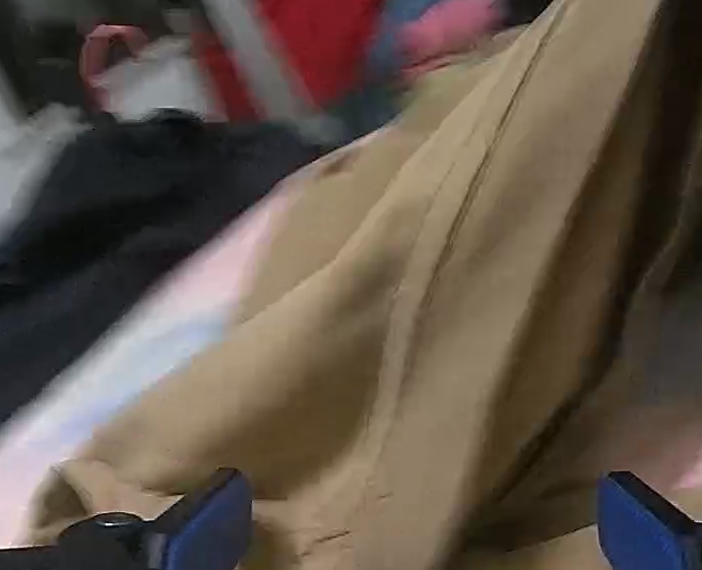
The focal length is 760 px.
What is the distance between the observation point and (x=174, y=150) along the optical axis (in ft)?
1.981

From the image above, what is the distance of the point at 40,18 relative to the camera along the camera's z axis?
5.905ft

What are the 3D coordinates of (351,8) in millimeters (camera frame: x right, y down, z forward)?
(-6, -503, 1313)

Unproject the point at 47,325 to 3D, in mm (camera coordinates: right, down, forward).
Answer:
(-226, 29, 529)

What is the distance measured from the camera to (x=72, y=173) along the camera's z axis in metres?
0.563

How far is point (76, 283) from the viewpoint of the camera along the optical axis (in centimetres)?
55.1

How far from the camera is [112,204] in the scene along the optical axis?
0.552m

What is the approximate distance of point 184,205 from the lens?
1.973 ft

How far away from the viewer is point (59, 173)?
1.858 feet

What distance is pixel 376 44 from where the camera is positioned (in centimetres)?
157.1

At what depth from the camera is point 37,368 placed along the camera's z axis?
52.0 cm
